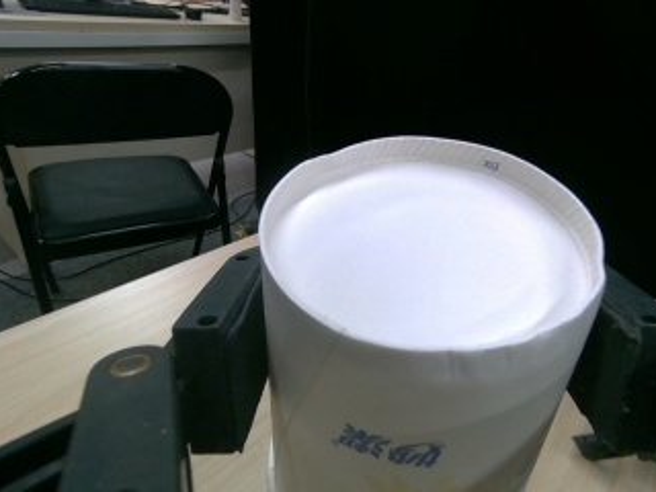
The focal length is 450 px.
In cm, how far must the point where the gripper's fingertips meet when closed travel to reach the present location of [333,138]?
136.2

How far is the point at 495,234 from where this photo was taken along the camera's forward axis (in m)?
0.077

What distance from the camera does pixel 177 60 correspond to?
61.64 inches

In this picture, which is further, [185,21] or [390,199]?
[185,21]

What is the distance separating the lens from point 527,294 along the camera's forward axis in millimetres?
67

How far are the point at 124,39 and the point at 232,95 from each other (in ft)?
1.531

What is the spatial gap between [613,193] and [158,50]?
1409 millimetres

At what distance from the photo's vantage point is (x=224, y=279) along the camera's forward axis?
0.086 metres

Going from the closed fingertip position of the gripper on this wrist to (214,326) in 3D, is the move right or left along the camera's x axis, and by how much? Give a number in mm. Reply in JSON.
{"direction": "left", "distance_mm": 37}

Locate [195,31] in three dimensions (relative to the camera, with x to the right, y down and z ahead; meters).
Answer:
(-0.424, -0.694, 1.474)

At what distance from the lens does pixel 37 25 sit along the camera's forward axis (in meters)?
1.205

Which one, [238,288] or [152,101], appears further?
[152,101]

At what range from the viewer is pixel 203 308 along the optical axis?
0.077 m

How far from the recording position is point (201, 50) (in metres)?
1.596

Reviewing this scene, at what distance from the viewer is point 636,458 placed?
1.173ft

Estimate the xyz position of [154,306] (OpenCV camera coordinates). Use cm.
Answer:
(-17.4, 6.1, 46.5)

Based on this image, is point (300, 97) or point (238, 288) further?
point (300, 97)

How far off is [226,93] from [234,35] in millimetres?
710

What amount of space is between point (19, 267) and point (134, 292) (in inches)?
50.76

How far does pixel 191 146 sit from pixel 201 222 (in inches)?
27.74

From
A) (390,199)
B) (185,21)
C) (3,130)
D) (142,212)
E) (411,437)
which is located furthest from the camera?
(185,21)

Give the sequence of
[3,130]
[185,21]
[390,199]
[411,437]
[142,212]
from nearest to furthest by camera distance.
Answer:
[411,437]
[390,199]
[3,130]
[142,212]
[185,21]

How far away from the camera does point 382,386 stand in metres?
0.060

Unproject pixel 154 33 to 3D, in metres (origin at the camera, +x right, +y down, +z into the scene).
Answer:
(-0.525, -0.648, 1.401)

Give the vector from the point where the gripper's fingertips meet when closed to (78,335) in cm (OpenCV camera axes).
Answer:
(-24.5, 7.4, 31.2)

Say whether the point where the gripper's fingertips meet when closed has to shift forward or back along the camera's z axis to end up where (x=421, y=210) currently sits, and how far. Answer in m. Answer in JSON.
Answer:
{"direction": "back", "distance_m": 0.030}

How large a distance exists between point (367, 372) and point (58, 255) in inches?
42.77
